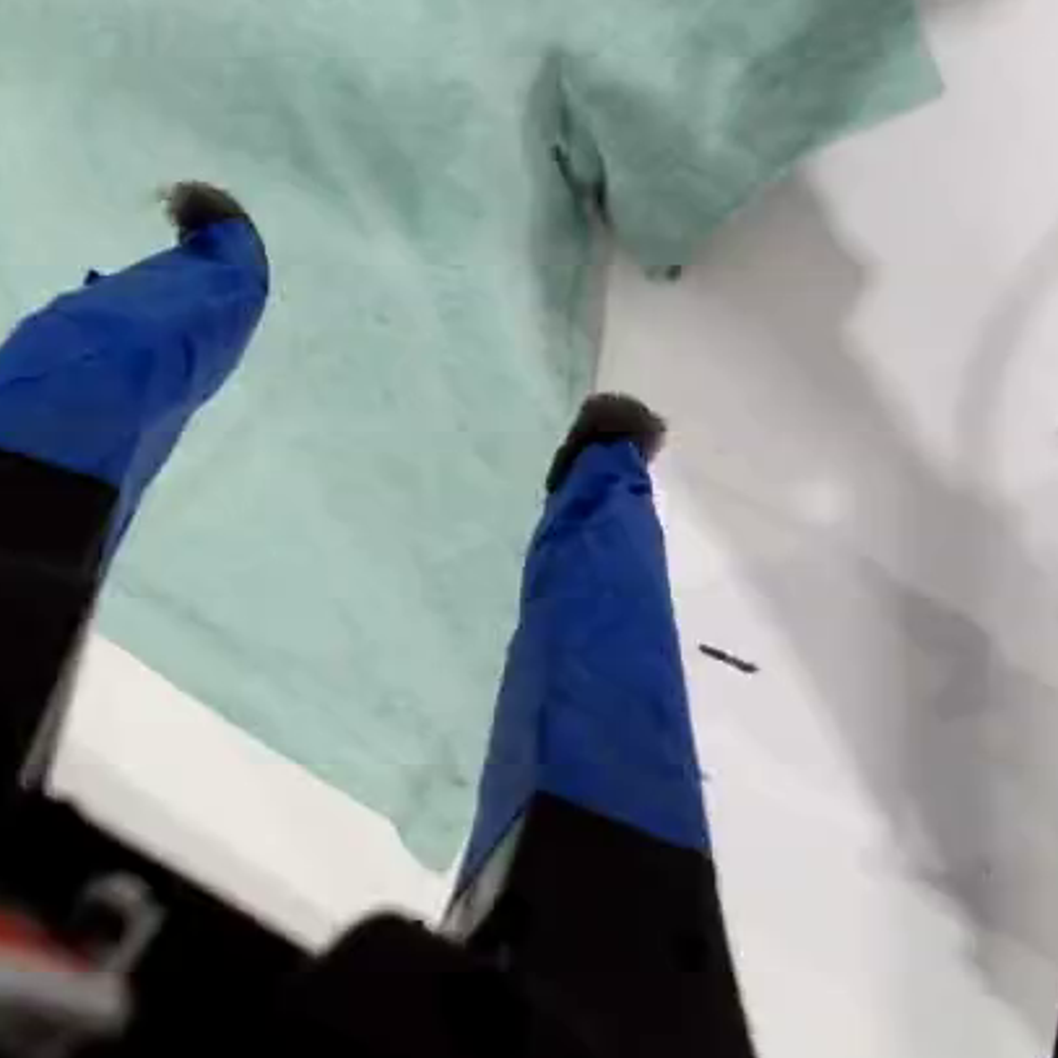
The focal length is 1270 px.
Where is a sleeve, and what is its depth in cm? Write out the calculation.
Pixel: (744, 32)
Endpoints: (563, 84), (934, 71)
Span in the image = sqrt((934 - 563)^2 + (84 - 71)^2) = 371 px
Real span ≈ 8.4 cm
Distance from the camera = focal length * real span / span in the image = 1270 * 8.4 / 371 = 28.8 cm
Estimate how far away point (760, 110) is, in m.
0.283
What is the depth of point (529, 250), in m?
0.323
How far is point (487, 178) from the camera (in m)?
0.324
